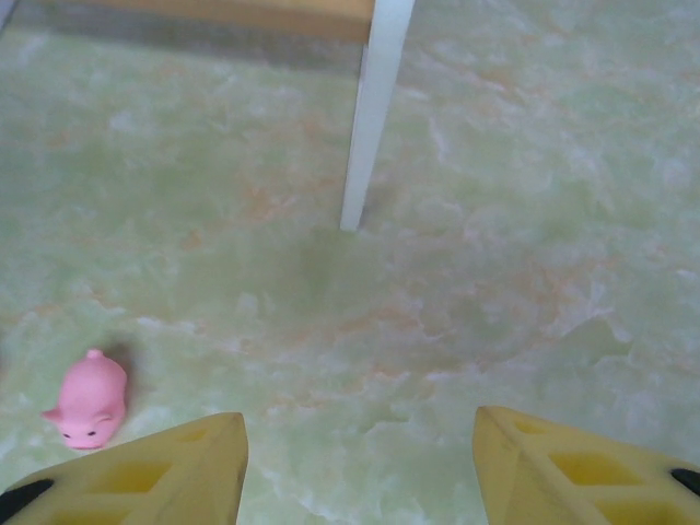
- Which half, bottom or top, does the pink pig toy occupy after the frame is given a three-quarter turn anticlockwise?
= top
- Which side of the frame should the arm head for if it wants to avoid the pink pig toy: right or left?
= right
